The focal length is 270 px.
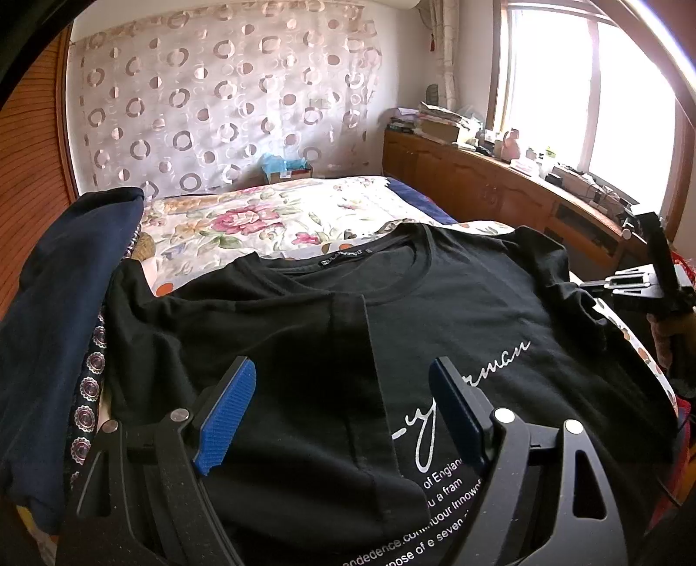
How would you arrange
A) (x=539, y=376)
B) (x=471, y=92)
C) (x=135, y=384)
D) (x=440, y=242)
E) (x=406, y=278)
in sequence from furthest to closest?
(x=471, y=92), (x=440, y=242), (x=406, y=278), (x=539, y=376), (x=135, y=384)

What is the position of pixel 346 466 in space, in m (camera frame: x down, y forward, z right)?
(0.094, 0.124, 0.003)

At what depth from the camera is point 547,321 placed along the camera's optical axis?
0.706 ft

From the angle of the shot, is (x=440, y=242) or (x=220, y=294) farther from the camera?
(x=440, y=242)

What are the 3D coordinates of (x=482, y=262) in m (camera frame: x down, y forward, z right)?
(-0.036, 0.286, 0.167)

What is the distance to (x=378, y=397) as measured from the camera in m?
0.150

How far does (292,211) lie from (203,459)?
3.370 ft

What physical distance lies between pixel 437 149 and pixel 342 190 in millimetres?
882

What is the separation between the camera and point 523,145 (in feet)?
4.039

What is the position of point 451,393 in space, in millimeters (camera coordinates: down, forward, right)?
(36, 85, 39)

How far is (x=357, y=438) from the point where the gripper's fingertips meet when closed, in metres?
0.050

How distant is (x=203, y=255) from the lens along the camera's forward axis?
75.1 cm

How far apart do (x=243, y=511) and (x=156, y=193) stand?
209.8 centimetres

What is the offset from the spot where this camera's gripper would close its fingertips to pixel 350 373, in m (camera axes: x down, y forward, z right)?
(0.015, 0.029, 0.006)

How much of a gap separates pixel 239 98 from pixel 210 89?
0.220m

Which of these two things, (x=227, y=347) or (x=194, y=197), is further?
(x=194, y=197)

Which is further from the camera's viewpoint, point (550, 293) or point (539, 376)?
point (550, 293)

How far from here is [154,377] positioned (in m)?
0.139

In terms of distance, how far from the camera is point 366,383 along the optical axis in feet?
0.509

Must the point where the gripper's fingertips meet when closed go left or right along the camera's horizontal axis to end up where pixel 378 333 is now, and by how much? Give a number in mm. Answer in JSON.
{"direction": "right", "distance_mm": 29}

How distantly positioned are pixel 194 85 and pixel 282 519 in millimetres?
2067

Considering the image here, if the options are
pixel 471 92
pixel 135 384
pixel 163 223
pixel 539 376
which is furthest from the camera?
pixel 471 92

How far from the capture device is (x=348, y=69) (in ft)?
4.951

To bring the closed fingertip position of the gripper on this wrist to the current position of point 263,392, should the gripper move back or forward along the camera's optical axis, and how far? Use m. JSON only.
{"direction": "forward", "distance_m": 0.026}

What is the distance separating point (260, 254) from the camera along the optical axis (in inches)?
30.24

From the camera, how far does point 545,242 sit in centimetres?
27.9

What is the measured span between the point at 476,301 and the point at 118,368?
0.299 meters
